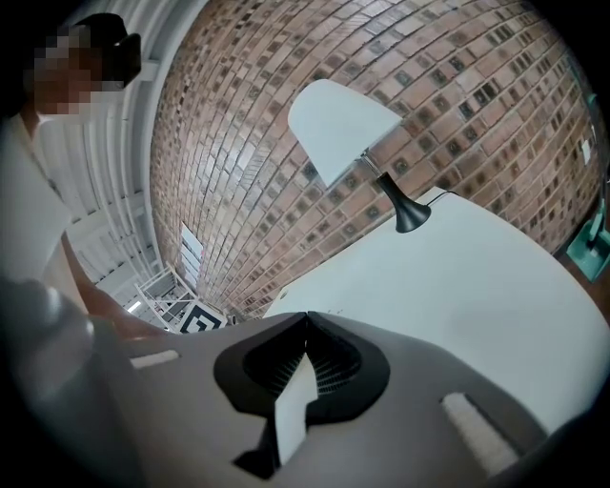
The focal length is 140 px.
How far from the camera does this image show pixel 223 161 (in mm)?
553

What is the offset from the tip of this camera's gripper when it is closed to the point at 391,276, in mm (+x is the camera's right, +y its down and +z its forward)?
(160, 9, 129)

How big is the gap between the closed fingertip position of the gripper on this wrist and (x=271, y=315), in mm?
552

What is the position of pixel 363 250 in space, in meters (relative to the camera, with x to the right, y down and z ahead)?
(0.168, 0.022, 0.408)

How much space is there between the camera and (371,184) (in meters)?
0.402

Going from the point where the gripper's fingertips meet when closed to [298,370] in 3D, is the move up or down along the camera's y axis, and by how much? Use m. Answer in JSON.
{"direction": "down", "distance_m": 0.178}

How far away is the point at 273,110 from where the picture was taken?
38.3cm

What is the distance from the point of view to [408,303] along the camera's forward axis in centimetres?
16.7

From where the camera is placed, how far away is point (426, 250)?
0.207 metres

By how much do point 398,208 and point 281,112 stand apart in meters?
0.470

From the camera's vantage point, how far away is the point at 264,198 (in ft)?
1.868

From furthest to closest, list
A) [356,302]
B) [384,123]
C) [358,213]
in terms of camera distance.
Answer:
[358,213], [356,302], [384,123]

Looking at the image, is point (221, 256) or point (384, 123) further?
point (221, 256)

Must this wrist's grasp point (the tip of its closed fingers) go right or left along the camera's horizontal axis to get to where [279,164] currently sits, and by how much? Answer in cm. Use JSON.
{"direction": "left", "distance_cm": 8.9}

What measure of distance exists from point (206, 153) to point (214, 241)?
0.544m

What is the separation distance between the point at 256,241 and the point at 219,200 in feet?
0.981

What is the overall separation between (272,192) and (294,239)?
0.713 feet

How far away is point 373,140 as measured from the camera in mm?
178

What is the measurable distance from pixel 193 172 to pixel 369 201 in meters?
0.932

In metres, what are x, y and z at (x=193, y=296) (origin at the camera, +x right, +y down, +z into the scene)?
(-1.658, 0.798, 1.733)

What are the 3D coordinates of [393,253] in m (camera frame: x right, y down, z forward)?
(0.187, 0.022, 0.283)

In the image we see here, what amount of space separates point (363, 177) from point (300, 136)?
23.0 centimetres

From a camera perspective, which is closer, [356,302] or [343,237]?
[356,302]

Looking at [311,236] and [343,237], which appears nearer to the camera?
[343,237]

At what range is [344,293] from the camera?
31.3 centimetres

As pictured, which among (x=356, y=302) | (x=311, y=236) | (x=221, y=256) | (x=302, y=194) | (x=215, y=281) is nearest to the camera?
(x=356, y=302)

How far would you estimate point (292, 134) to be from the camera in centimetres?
41.0
